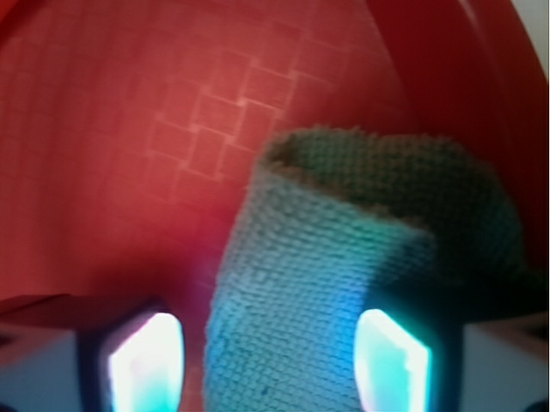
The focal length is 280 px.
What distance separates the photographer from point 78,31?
0.08 meters

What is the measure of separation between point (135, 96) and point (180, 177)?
2.8 cm

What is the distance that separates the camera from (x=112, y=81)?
0.278ft

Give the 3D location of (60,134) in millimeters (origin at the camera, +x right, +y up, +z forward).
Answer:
(-65, 25, 88)

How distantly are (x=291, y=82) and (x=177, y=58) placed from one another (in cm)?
3.5

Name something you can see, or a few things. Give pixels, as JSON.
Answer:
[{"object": "cloth", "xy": [345, 284]}]

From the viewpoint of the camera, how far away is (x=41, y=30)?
82 mm

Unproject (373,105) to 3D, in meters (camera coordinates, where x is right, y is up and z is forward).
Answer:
(0.033, 0.031, 0.081)

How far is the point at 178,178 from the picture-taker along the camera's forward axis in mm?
88

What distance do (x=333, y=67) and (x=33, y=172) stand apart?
102 millimetres

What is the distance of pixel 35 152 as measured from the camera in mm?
89

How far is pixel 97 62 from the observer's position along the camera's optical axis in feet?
0.28

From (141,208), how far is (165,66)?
44 millimetres

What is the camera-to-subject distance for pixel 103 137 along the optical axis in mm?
87

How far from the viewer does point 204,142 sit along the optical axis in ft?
0.28
